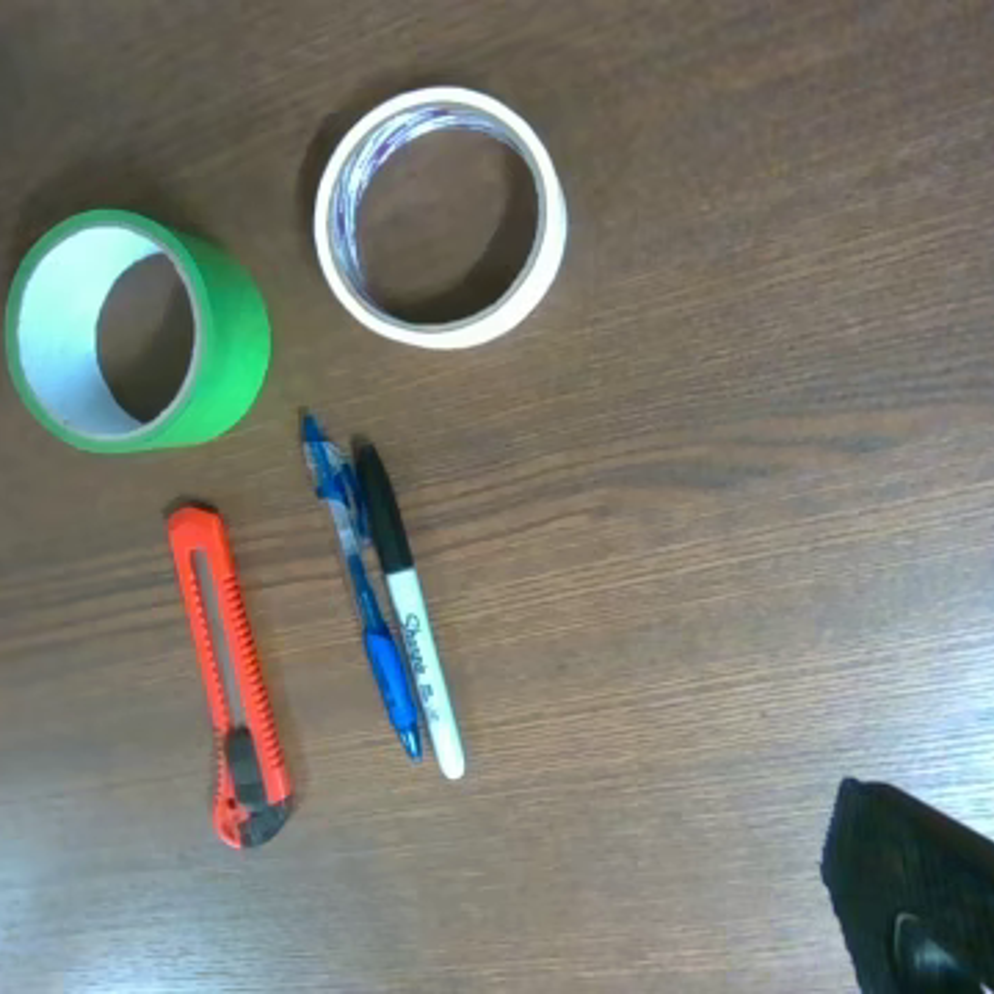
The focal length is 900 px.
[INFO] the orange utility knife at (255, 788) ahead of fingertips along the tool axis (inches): 8.7
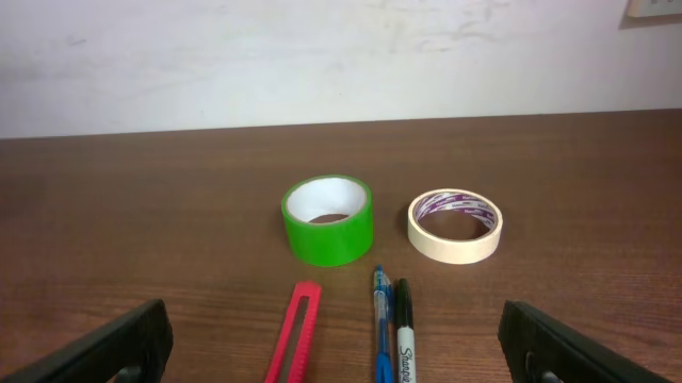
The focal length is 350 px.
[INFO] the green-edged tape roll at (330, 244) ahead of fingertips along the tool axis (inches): 7.9
